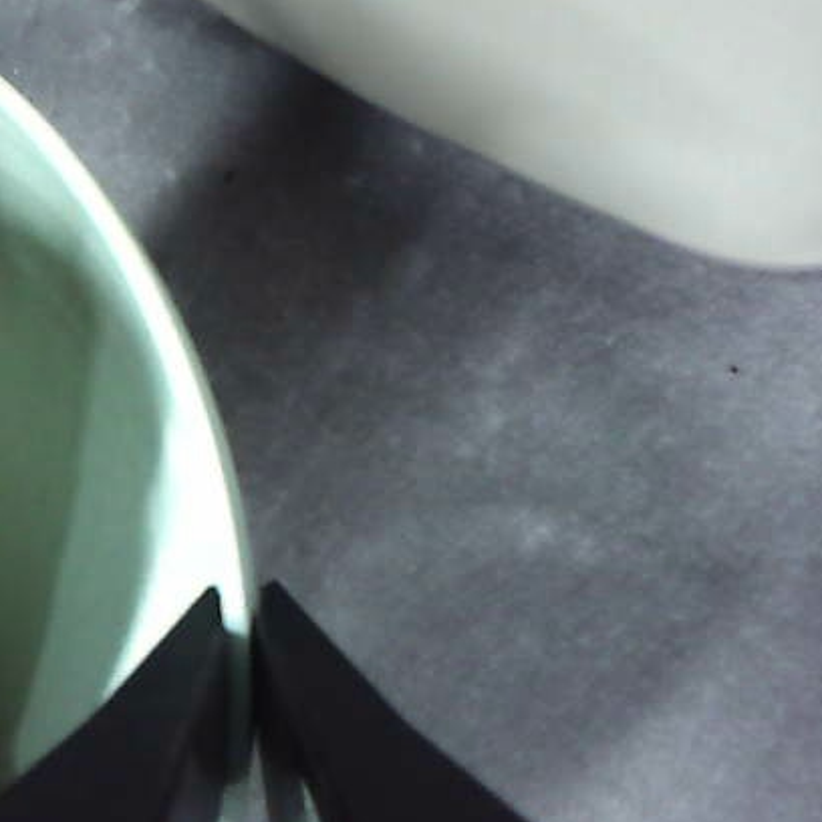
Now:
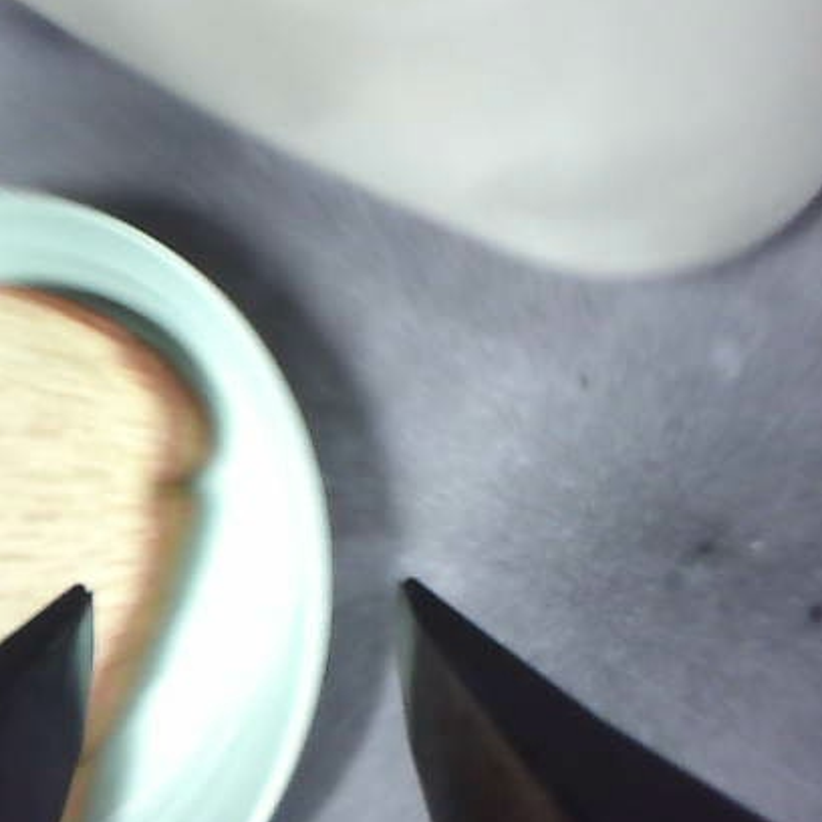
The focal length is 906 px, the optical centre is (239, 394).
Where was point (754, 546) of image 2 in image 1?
out of view
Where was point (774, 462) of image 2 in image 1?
out of view
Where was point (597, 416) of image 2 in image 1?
[747, 405]
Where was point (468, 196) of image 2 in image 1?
[635, 188]
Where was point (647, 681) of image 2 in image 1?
[784, 658]
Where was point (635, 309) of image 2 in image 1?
[790, 305]
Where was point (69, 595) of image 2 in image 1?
on the gripper
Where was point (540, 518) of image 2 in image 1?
[685, 499]
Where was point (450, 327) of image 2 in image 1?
[603, 315]
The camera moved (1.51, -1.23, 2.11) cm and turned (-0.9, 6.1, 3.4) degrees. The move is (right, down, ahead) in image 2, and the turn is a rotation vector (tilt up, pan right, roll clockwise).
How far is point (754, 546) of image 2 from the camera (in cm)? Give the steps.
In image 1: out of view, so can't triangulate
Depth ≈ 19.2 cm
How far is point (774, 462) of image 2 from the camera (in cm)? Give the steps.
In image 1: out of view, so can't triangulate
Depth ≈ 19.4 cm
